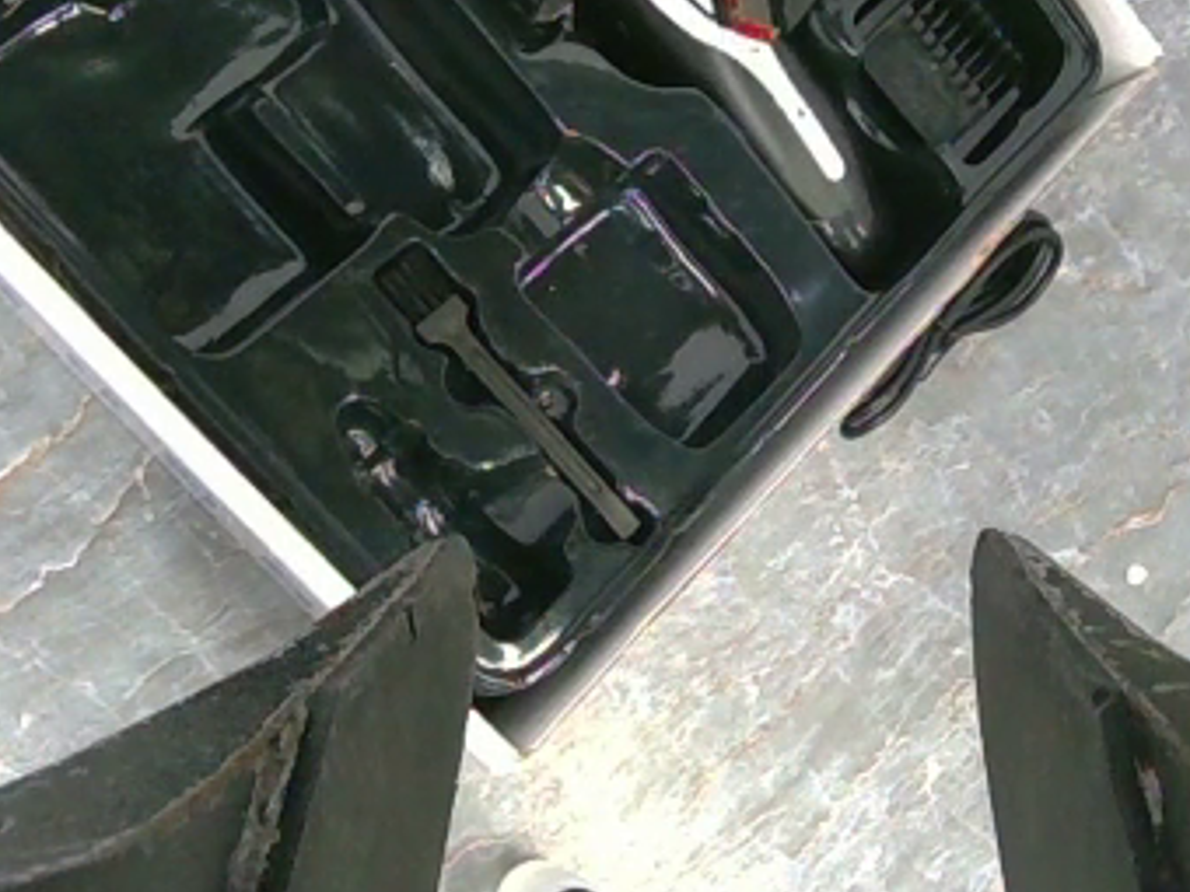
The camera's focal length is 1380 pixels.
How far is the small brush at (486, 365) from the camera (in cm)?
30.8
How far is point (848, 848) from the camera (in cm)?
38.6
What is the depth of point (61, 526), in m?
0.311
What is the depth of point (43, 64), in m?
0.312
